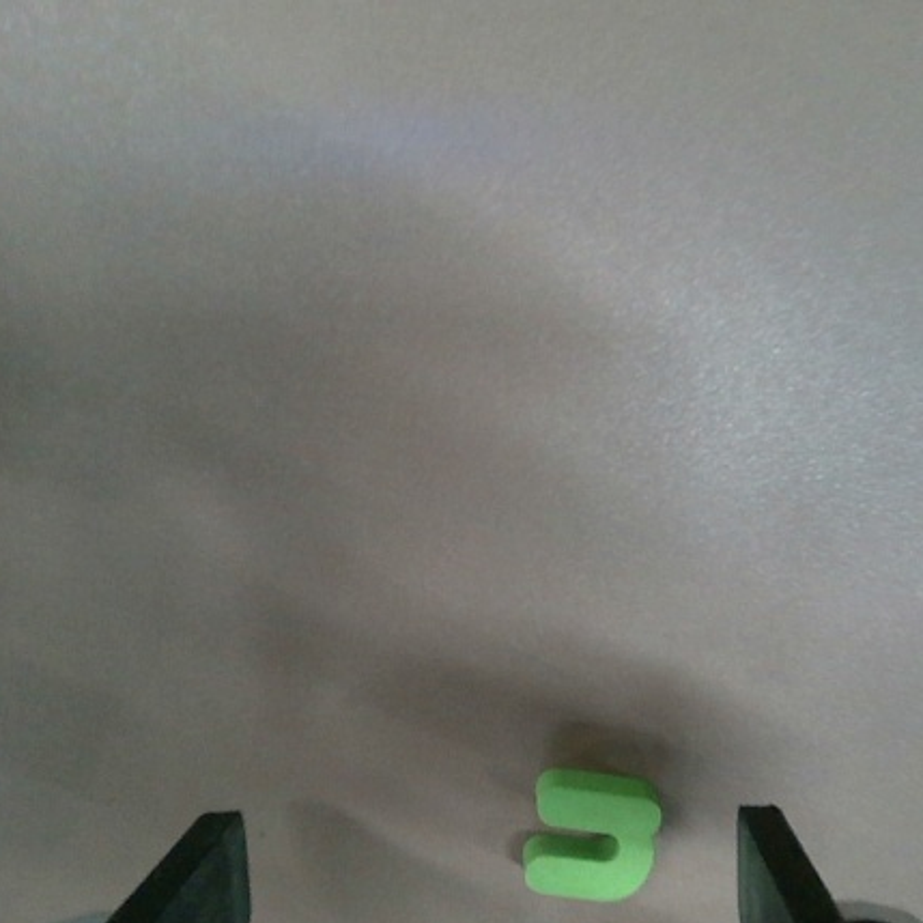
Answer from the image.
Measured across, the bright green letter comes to 2 centimetres.
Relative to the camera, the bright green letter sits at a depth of 16 centimetres.
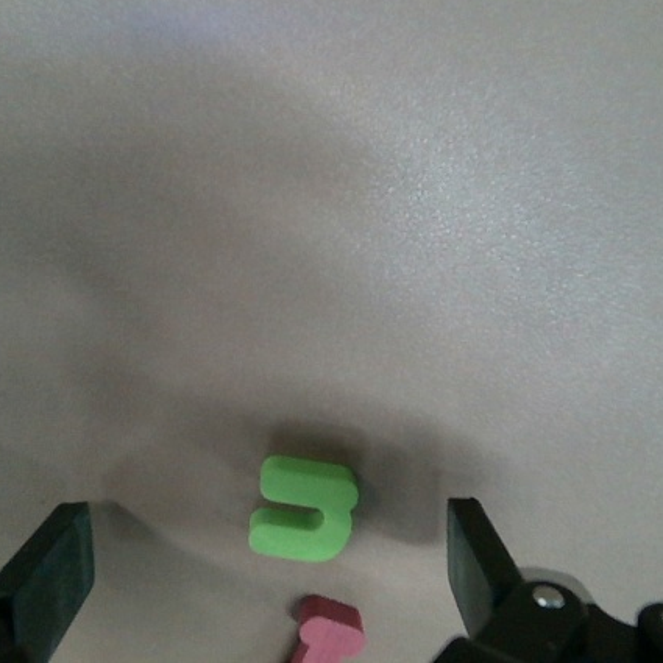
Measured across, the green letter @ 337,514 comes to 2 centimetres.
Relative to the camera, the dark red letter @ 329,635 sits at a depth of 15 centimetres.
